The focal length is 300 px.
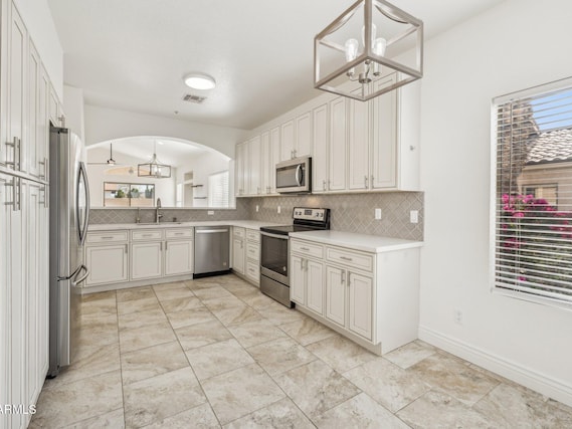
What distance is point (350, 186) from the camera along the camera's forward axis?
301 cm

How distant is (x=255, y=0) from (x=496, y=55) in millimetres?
1756

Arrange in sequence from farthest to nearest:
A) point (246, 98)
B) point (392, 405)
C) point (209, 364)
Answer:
1. point (246, 98)
2. point (209, 364)
3. point (392, 405)

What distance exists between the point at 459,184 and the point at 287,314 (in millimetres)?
2079

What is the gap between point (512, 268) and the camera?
6.81 ft

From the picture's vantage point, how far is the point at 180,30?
2432 mm

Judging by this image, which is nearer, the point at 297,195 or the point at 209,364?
the point at 209,364

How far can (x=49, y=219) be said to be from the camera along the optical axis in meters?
1.90

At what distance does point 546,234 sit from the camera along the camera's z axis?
1.91m

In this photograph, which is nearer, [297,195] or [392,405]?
[392,405]

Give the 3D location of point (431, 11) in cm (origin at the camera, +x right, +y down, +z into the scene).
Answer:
(106, -148, 216)

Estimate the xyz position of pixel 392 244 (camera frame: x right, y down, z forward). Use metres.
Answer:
(0.88, 0.25, 2.46)

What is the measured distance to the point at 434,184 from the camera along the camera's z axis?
2.51 metres

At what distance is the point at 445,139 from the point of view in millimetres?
2432

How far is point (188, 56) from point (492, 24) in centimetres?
253

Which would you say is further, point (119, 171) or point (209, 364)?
point (119, 171)

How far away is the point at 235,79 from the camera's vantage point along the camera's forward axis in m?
3.37

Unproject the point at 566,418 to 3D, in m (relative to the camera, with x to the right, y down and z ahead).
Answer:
(1.60, 1.16, 1.69)

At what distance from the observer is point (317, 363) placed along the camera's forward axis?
224 cm

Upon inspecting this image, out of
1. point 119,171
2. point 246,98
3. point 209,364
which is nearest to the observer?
point 209,364

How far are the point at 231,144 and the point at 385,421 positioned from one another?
4.73 meters

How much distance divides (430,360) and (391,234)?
1.12 meters

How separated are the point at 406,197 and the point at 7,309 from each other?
9.21 feet
